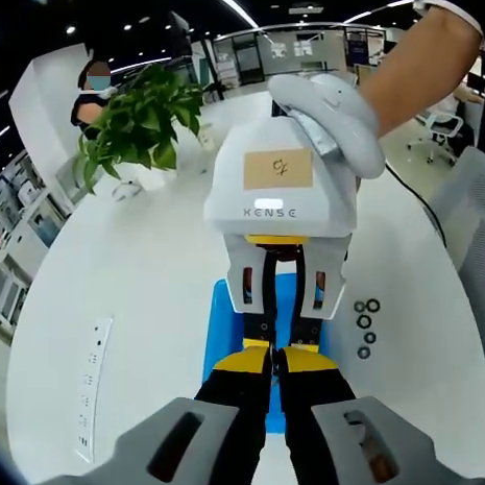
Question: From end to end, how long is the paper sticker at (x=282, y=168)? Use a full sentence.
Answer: The physical length of the paper sticker at (x=282, y=168) comes to roughly 2.5 cm.

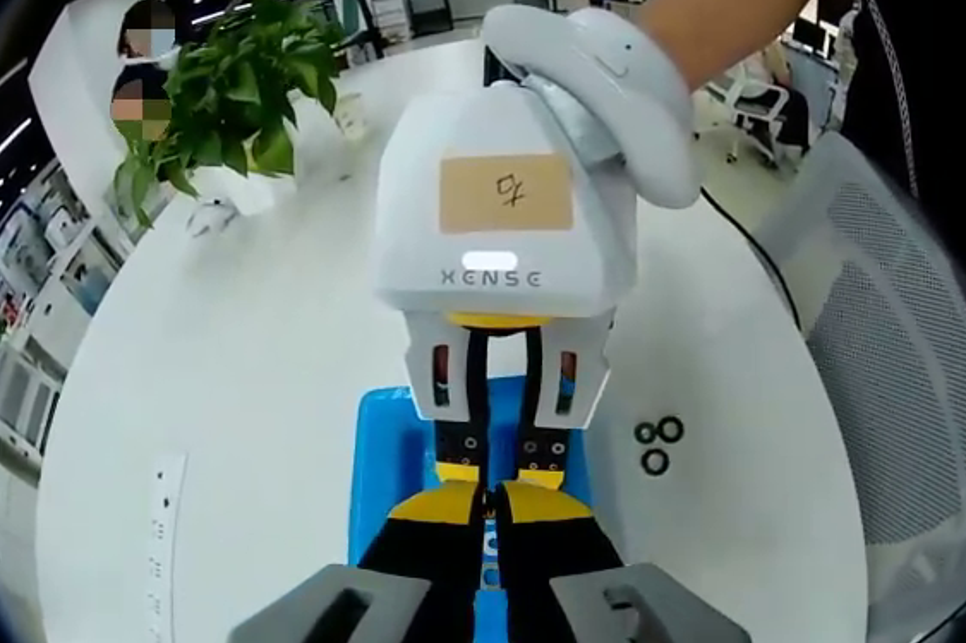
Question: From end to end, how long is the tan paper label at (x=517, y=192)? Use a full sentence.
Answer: The physical length of the tan paper label at (x=517, y=192) comes to roughly 2.5 cm.

